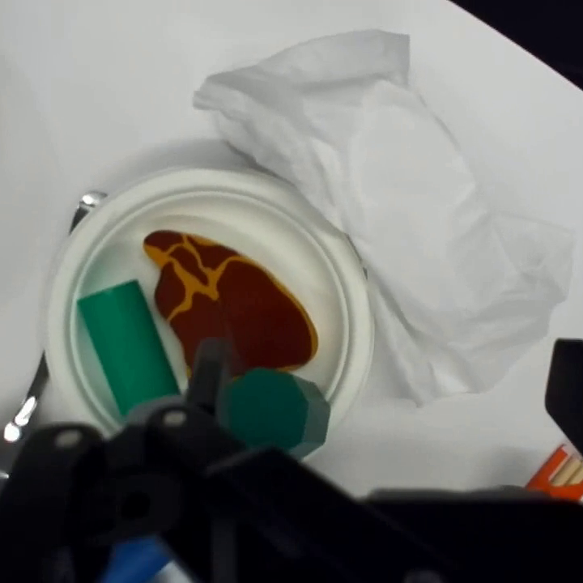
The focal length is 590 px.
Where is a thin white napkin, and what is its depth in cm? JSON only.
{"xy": [320, 110], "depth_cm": 24.6}
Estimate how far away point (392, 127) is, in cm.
24.9
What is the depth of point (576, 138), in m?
0.284
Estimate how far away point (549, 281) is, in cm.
28.0
